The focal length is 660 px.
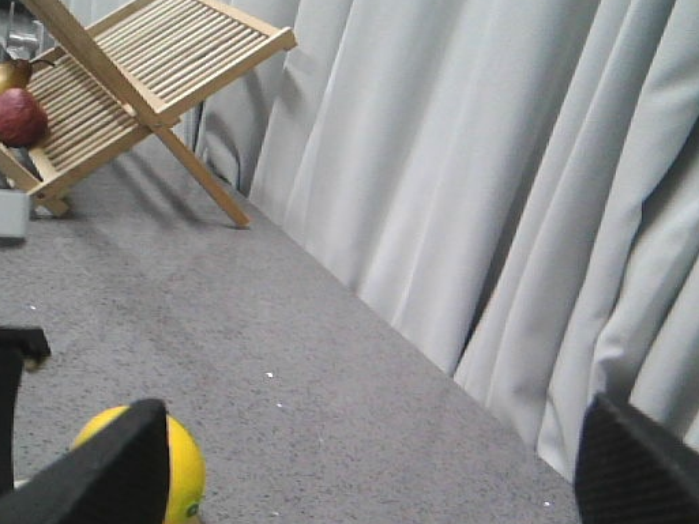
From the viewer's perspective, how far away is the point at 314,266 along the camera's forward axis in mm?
890

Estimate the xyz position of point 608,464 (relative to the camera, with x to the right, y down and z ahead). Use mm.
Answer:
(40, 31, 100)

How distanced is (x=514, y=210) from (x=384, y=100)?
0.219 m

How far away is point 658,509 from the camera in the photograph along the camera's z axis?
86 mm

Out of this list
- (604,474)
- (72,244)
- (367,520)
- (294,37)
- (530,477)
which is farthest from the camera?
(294,37)

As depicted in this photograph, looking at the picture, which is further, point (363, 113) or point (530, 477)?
point (363, 113)

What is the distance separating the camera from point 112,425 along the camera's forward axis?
0.335ft

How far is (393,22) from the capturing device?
762 millimetres

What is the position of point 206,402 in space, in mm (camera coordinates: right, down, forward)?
(-119, 117, 567)

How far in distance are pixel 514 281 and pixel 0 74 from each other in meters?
0.759

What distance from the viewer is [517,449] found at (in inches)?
24.42

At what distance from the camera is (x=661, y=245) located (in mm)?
499

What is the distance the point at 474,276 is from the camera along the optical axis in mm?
695

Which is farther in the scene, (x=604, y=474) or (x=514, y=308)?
(x=514, y=308)

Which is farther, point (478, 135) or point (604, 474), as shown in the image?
point (478, 135)

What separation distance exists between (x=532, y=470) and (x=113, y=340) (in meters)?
0.394

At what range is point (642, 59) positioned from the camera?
1.698ft

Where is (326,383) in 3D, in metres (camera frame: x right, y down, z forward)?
(-0.022, 0.116, 0.641)

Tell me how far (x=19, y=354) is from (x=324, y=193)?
575 millimetres

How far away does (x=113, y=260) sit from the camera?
761mm

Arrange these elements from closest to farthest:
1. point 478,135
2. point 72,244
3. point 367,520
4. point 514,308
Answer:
point 367,520, point 514,308, point 478,135, point 72,244

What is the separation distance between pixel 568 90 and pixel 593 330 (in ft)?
0.685

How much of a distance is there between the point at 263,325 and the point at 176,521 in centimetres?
33.1
